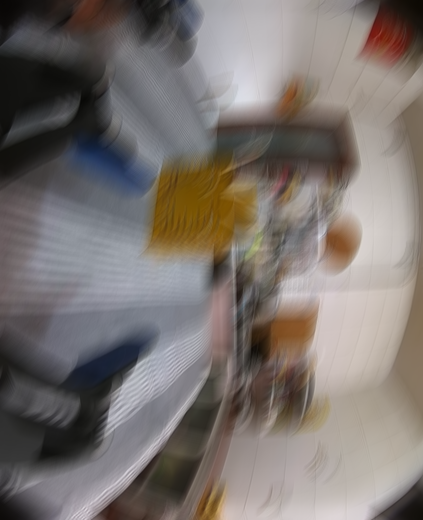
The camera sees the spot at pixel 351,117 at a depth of 1.22 meters.
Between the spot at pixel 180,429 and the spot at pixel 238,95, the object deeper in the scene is the spot at pixel 238,95.
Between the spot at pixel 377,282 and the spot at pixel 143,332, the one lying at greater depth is the spot at pixel 377,282.
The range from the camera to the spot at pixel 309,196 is 1.45 meters.
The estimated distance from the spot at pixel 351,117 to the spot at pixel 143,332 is 2.38 meters.
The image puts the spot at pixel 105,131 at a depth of 0.06 meters.
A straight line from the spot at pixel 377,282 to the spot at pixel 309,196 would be 1.09 meters long.
